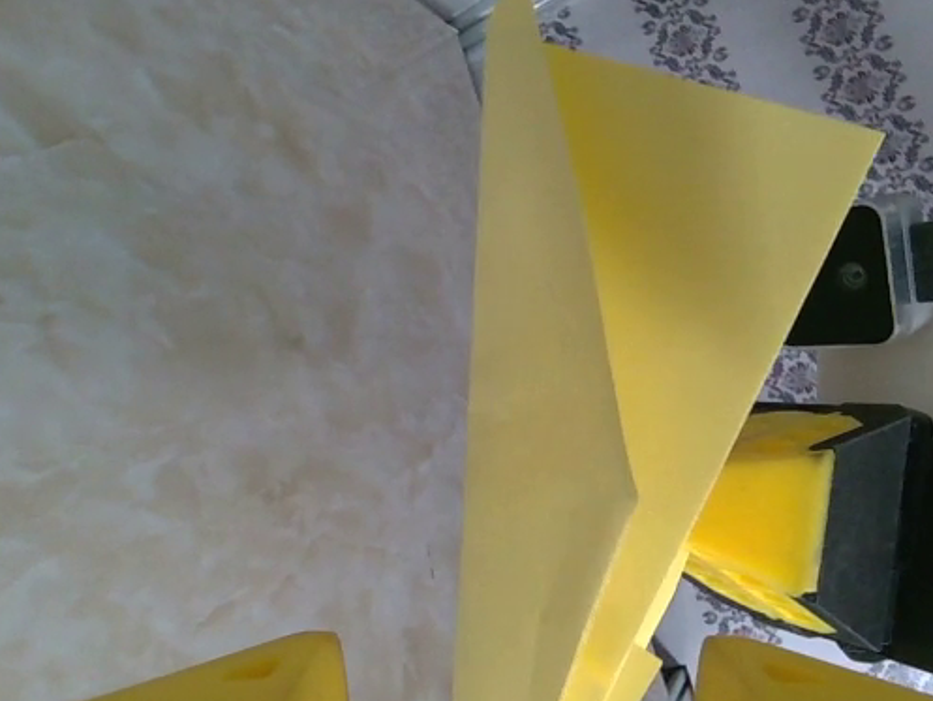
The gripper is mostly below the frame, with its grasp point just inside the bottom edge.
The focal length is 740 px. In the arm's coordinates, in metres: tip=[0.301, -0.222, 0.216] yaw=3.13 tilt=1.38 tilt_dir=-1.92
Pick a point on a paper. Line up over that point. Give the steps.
Paper: pixel (629, 376)
Spot straight below the gripper: left of the picture
Error right in the picture ≈ 0.005 m
Error up in the picture ≈ 0.047 m
Picture right, in the arm's axes = (cos(yaw), sin(yaw)) = (cos(3.13), sin(3.13)) = (-1.000, 0.012)
Picture up, in the arm's axes = (-sin(yaw), cos(yaw)) = (-0.012, -1.000)
Move = error right * picture right + error up * picture up = 0.005 * (-1.000, 0.012) + 0.047 * (-0.012, -1.000) = (-0.006, -0.047) m
Goal = tip + move = (0.301, -0.222) + (-0.006, -0.047) = (0.295, -0.269) m
Distance to move = sqrt((-0.006)^2 + (-0.047)^2) = 0.047 m
Already lined up (within 0.02 m)? 0.047 >= 0.02, so no
